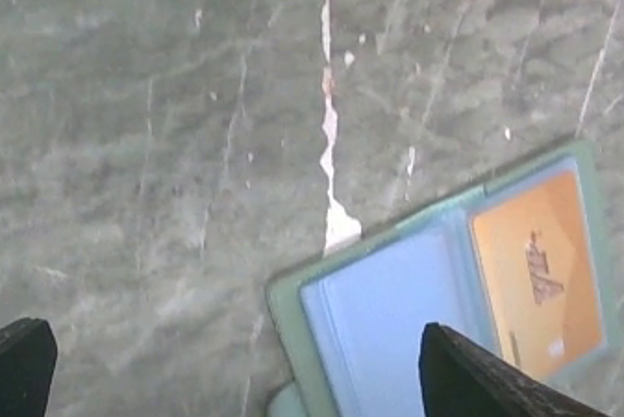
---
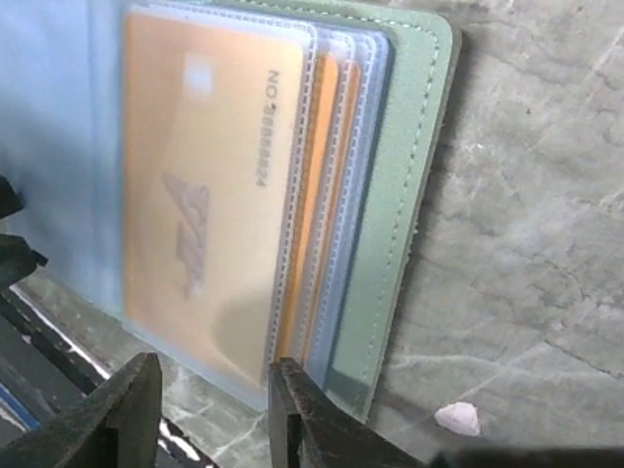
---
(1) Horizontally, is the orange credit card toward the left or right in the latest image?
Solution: Left
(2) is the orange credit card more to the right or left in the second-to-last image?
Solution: Right
